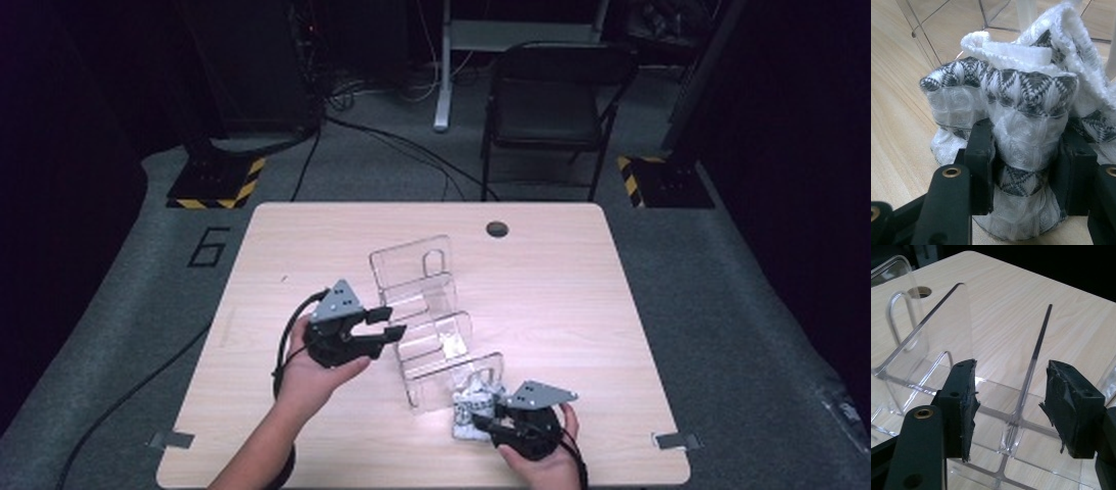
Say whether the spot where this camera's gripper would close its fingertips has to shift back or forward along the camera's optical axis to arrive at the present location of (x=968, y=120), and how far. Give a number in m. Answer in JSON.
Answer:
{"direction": "back", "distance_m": 0.021}

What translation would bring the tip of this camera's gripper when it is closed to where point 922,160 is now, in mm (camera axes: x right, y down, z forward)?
(-56, 17, 26)

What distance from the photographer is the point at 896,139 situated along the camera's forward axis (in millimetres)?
153

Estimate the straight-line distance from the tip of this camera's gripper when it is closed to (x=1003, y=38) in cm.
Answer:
11.9

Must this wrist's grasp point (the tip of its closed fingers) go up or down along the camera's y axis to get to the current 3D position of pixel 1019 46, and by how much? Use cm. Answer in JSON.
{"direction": "up", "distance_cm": 3.3}

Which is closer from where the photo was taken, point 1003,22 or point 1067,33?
point 1067,33

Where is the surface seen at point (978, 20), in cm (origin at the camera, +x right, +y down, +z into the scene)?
(-1.5, -10.3, 22.4)

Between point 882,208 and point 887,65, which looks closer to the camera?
point 882,208

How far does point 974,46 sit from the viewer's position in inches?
3.30

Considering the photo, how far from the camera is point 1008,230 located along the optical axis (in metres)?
0.085

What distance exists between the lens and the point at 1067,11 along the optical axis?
2.90 inches

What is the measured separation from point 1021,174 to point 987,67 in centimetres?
4.0

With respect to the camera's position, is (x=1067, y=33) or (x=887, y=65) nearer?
(x=1067, y=33)

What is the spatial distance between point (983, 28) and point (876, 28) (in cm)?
13.7

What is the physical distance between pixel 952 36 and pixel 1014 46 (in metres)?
0.158

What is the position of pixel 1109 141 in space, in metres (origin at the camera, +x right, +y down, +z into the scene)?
(0.044, 0.007, 0.082)

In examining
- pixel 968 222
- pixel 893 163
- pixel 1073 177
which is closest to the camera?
pixel 968 222

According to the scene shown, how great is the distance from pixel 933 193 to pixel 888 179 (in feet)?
0.295

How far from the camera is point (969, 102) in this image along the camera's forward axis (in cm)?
8.7

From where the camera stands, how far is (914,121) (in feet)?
0.524

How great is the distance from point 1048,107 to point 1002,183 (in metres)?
0.034

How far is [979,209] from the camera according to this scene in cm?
7.5

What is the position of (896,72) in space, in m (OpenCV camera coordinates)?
(-0.086, -0.045, 0.201)

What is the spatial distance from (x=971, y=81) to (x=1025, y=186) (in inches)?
1.70

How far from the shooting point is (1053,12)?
75 millimetres

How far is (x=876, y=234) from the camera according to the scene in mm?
52

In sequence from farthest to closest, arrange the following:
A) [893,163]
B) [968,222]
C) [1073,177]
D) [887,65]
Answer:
[887,65] → [893,163] → [1073,177] → [968,222]
